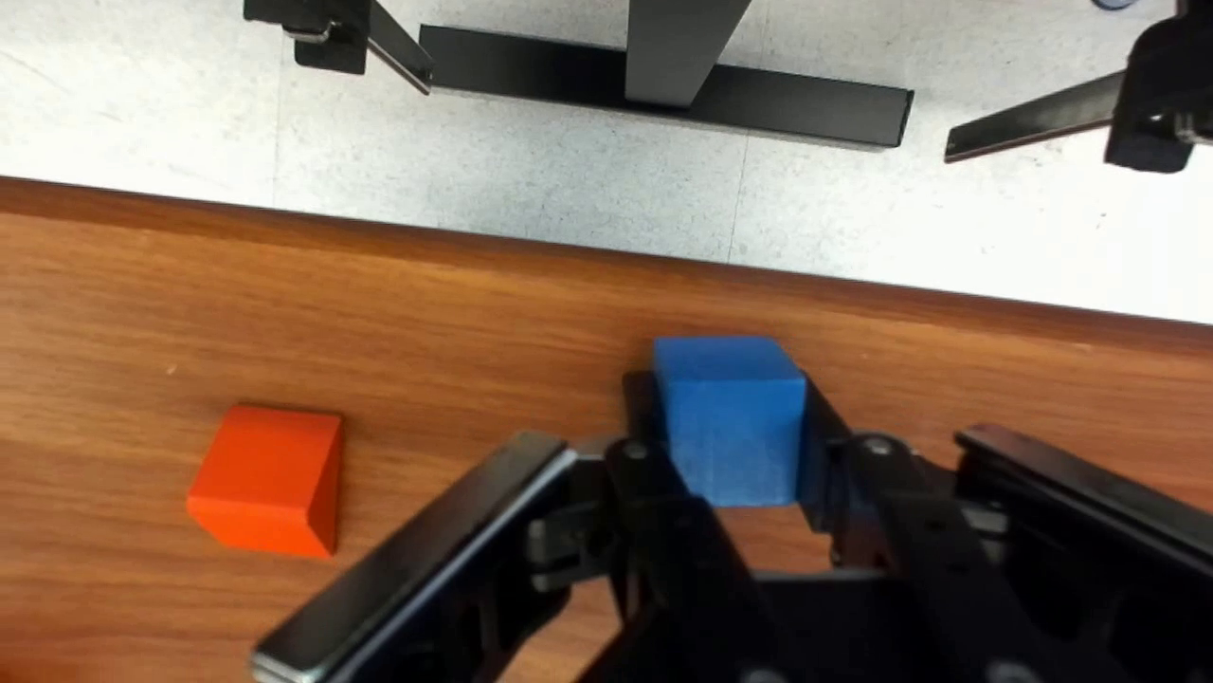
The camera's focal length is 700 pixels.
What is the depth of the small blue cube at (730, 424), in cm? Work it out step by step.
Real span ≈ 3.8 cm
Endpoints: (730, 337), (730, 506)
Span in pixels = 506 - 337 = 169 px
Distance = focal length * real span / span in pixels = 700 * 3.8 / 169 = 15.7 cm
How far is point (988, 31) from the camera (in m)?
0.792
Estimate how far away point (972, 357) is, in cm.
17.1
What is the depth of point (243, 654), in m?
0.189
